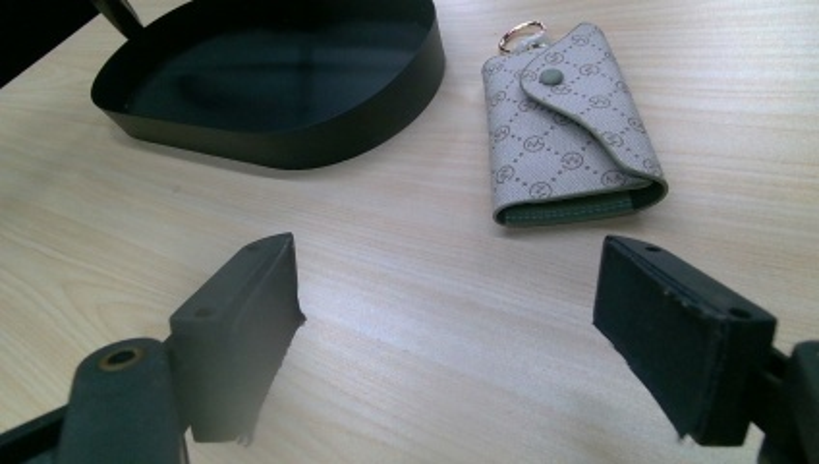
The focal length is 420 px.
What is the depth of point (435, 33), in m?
0.240
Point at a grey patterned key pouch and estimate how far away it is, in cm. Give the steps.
Location: (576, 165)
Edges: (492, 161), (635, 107)
Span in pixels = sqrt((635 - 492)^2 + (161 - 107)^2) = 153 px
Actual span ≈ 6.2 cm
Depth = focal length * actual span / span in pixels = 420 * 6.2 / 153 = 17.0 cm
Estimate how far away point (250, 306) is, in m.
0.072
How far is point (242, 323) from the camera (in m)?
0.069
